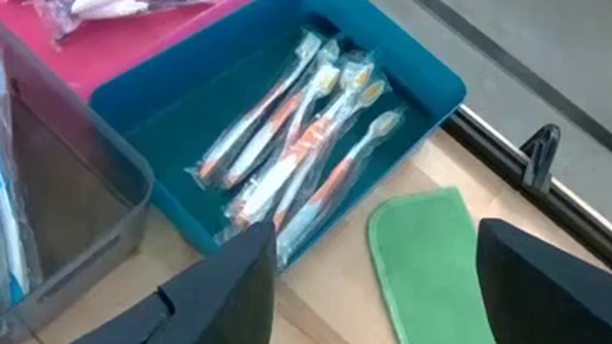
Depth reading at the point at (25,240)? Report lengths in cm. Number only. 36.7
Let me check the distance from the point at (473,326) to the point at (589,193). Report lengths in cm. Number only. 136.8
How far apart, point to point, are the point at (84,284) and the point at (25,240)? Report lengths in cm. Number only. 4.7
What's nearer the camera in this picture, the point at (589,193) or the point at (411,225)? point at (411,225)
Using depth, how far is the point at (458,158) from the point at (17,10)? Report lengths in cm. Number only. 41.3
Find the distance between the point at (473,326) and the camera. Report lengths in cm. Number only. 42.5
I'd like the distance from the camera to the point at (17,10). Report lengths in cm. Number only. 48.3
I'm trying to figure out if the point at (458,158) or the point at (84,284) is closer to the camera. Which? point at (84,284)
